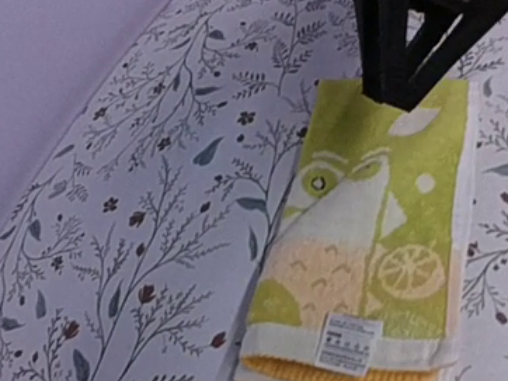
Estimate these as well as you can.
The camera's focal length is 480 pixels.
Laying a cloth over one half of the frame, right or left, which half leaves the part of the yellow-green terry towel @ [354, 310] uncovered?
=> Left.
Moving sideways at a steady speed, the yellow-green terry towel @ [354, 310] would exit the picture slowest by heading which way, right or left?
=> Left.
